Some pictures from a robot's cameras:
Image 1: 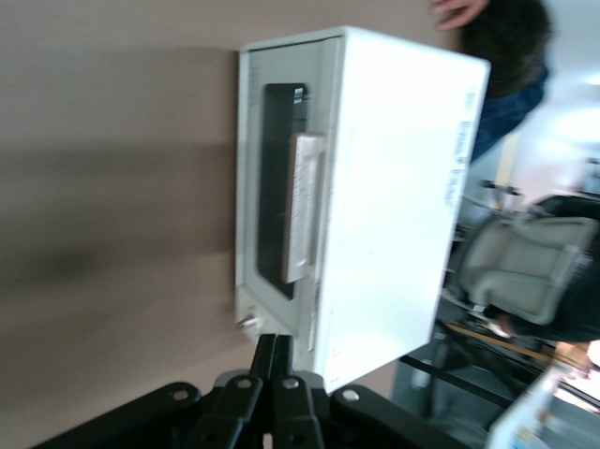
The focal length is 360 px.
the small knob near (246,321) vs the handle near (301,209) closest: the handle
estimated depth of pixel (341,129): 292mm
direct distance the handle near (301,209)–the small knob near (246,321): 209mm
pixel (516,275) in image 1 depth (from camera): 1345mm
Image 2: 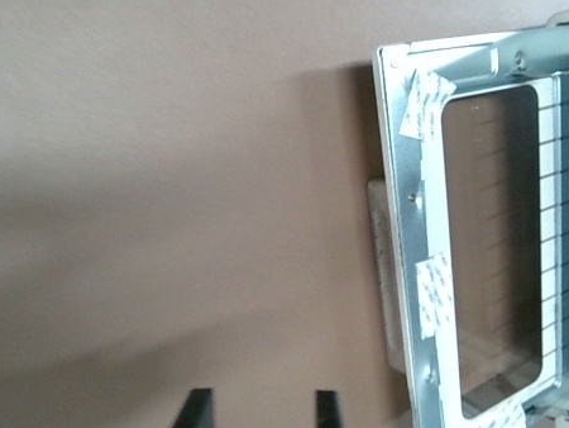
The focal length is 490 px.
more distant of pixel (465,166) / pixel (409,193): pixel (465,166)
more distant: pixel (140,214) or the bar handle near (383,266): the bar handle near (383,266)
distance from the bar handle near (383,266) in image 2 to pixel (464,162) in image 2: 102mm
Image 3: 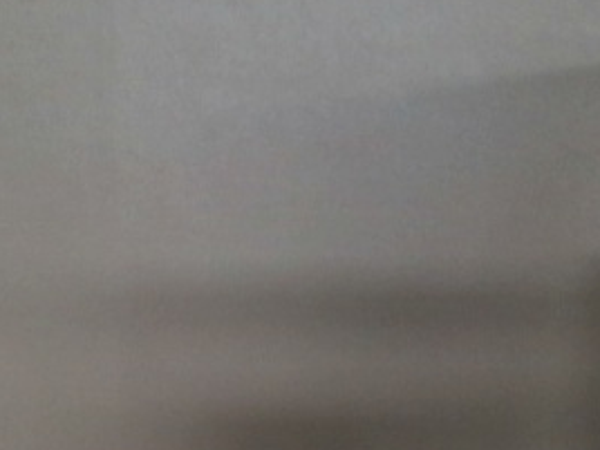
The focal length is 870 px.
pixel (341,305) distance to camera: 505mm
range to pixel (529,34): 493mm
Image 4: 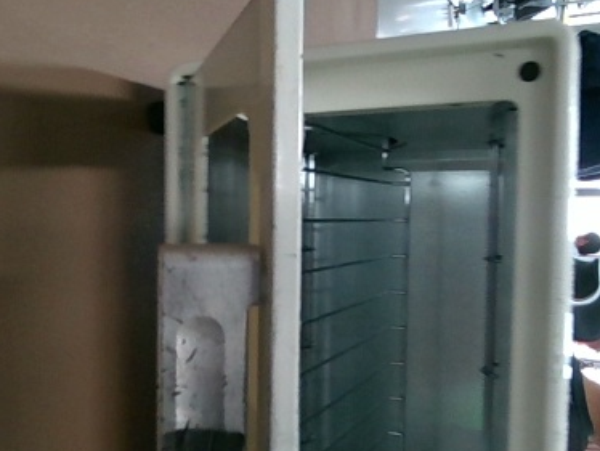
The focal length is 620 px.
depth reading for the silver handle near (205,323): 157mm
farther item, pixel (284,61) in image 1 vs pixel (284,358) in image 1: pixel (284,61) in image 1
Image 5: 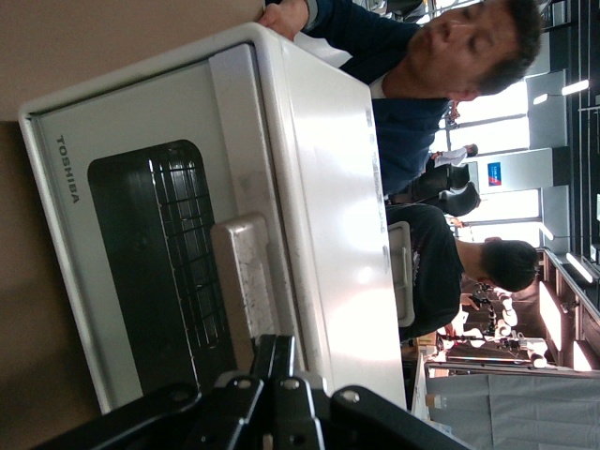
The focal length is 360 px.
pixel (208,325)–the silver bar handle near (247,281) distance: 73mm
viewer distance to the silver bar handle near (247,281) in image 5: 155mm
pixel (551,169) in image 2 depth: 339mm
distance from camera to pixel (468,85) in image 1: 372mm
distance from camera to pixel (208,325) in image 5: 211mm
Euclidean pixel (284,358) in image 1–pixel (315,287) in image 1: 216mm
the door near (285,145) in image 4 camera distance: 151mm
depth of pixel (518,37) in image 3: 493mm
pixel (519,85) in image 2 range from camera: 308mm
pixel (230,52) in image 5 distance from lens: 159mm
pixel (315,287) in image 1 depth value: 341mm
